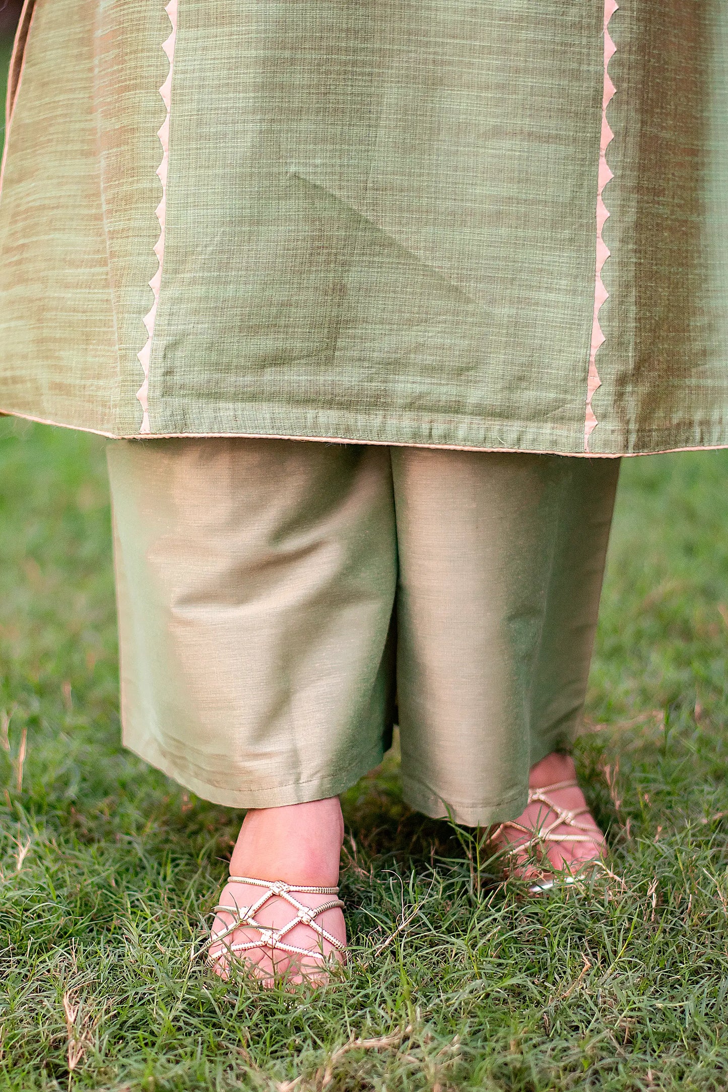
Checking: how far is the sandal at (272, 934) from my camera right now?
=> Somewhere near 105.9 cm.
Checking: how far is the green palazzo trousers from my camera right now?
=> Somewhere near 108.4 cm.
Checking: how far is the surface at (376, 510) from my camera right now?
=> Somewhere near 108.3 cm.
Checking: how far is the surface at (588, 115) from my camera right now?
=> Somewhere near 97.7 cm.
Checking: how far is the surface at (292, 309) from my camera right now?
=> Somewhere near 97.3 cm.
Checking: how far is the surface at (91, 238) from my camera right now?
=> Somewhere near 101.7 cm.
